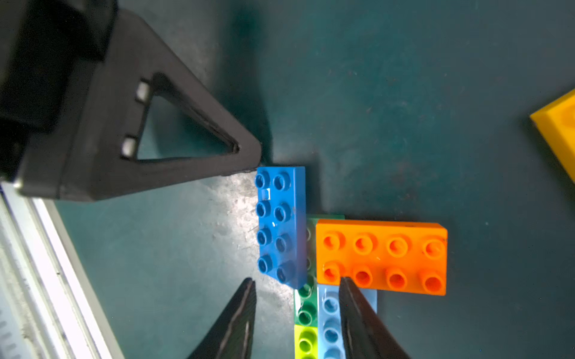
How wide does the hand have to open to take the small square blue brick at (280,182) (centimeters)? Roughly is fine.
3 centimeters
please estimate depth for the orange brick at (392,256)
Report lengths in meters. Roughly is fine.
0.10 meters
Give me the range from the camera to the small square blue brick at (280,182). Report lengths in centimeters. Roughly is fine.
12 centimeters
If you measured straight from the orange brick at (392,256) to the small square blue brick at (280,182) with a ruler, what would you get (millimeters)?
69 millimeters
